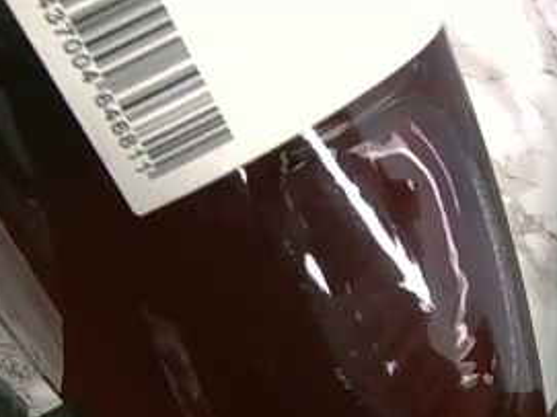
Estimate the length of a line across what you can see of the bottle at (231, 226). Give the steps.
Actual size ~ 6.4 cm
Opposite edges: (41, 367), (453, 63)
Size in the image = sqrt((453 - 41)**2 + (367 - 63)**2) = 512 px
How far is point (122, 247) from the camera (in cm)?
8.5
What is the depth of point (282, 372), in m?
0.095
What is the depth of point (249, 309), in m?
0.090
